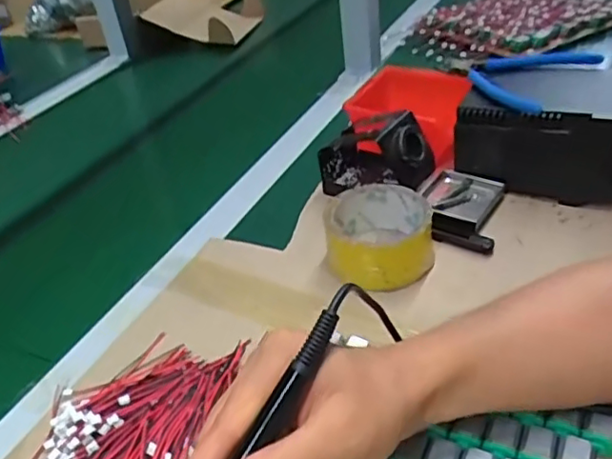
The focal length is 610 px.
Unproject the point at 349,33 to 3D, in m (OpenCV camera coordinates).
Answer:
(0.061, -0.274, 0.851)

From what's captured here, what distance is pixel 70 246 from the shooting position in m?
1.122

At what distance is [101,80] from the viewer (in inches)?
39.33

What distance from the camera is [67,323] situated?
3.662 feet

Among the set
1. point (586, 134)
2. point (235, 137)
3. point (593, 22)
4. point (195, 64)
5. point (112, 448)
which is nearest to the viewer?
point (112, 448)

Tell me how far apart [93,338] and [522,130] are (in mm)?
409

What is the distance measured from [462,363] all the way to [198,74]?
85.3 centimetres

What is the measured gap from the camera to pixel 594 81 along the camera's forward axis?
2.022ft

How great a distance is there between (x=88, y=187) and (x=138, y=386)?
759 millimetres

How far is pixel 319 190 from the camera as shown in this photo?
608 millimetres

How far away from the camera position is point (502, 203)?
0.568 m

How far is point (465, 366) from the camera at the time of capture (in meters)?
0.325

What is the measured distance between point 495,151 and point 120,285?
886 millimetres

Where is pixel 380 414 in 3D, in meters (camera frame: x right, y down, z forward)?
(0.036, 0.089, 0.294)

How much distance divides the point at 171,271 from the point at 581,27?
2.464 ft

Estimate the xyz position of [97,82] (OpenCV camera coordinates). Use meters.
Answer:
(-0.342, -0.242, 0.999)

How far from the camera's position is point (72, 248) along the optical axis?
3.700ft

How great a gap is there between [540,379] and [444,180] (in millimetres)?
285

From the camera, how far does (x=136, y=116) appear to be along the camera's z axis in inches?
42.39

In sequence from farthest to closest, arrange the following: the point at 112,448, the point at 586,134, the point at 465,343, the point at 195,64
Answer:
the point at 195,64, the point at 586,134, the point at 112,448, the point at 465,343

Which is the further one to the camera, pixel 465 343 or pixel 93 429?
pixel 93 429

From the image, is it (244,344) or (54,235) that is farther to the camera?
(54,235)
